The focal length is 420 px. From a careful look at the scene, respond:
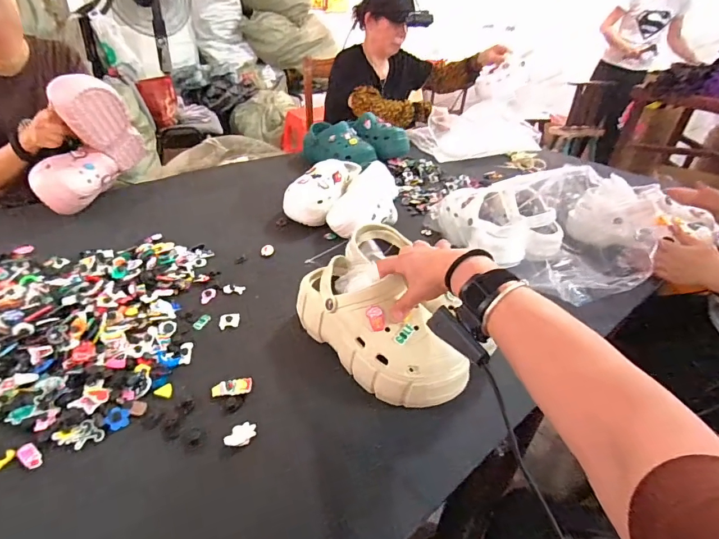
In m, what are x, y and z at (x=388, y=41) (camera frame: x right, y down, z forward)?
(0.099, -0.776, 1.435)

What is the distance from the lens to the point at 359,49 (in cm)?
152.8

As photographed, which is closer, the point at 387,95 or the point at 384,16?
the point at 384,16

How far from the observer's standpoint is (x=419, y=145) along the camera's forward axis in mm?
1368

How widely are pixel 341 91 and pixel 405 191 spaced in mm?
714

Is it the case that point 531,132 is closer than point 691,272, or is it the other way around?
point 691,272

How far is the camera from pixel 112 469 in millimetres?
432

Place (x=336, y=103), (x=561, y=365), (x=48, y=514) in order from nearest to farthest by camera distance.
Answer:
(x=561, y=365), (x=48, y=514), (x=336, y=103)

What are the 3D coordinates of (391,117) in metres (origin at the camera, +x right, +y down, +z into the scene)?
(0.105, -0.506, 1.401)

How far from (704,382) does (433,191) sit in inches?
30.43

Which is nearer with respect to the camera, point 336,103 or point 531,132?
point 531,132

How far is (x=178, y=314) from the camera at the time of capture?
2.093 ft

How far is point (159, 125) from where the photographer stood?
228.6 centimetres

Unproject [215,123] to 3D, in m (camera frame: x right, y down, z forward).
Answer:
(-0.885, -0.898, 2.537)

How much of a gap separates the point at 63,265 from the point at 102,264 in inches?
2.70

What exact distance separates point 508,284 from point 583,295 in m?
0.39

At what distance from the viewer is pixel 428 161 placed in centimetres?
126.7

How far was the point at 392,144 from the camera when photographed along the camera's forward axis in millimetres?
1190

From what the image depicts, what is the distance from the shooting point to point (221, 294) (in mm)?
689

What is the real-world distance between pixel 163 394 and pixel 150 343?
8.8 centimetres

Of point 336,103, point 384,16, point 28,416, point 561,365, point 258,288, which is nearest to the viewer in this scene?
point 561,365

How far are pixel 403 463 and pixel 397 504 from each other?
0.146ft

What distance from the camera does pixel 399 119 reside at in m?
1.41
